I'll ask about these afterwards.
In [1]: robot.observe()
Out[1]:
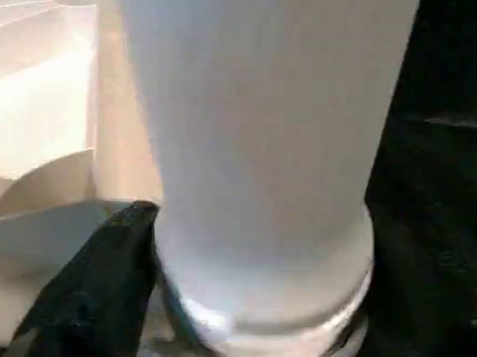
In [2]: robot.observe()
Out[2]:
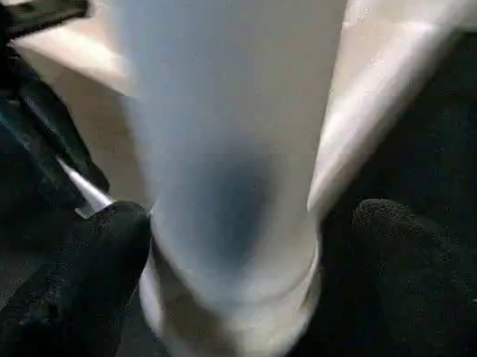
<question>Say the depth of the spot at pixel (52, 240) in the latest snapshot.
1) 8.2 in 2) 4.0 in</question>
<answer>1</answer>
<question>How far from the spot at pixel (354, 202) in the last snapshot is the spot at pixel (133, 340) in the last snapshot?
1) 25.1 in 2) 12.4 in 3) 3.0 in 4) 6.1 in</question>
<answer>4</answer>
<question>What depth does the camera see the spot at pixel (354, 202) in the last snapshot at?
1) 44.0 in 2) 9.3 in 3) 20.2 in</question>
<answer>2</answer>
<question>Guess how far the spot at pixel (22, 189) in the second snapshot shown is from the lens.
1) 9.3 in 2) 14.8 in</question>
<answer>1</answer>
